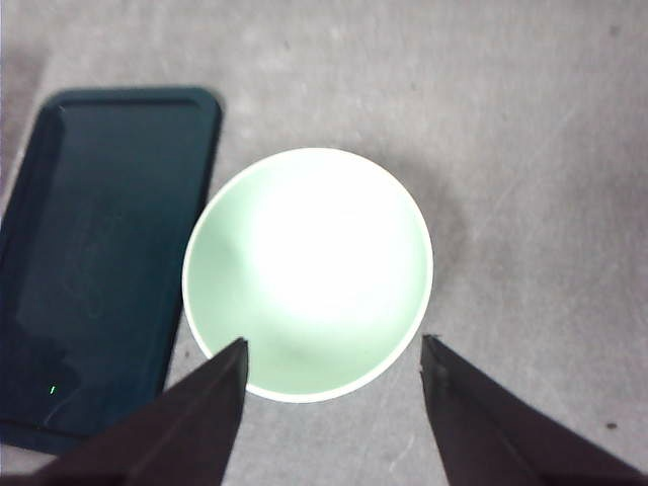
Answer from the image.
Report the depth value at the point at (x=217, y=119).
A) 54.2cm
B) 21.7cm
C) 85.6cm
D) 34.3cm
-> D
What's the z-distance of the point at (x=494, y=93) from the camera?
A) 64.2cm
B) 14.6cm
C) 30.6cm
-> C
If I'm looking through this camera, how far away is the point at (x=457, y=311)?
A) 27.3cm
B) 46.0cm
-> A
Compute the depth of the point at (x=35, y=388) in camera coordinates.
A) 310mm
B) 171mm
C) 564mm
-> A
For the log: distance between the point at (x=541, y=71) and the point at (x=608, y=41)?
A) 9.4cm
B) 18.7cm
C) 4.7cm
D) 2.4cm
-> C
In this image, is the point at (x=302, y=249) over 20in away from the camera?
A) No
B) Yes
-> A
